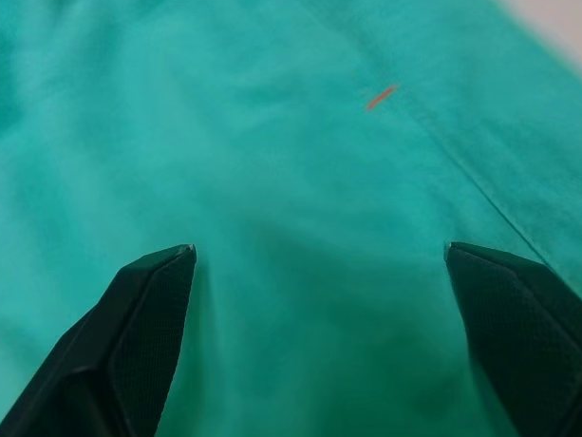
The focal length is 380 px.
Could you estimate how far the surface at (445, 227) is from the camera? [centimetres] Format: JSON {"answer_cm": 10.3}
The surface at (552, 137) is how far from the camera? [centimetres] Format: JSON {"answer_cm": 9.7}
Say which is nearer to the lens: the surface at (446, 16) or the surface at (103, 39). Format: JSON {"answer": "surface at (446, 16)"}
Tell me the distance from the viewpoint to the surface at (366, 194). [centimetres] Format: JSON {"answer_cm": 10.7}
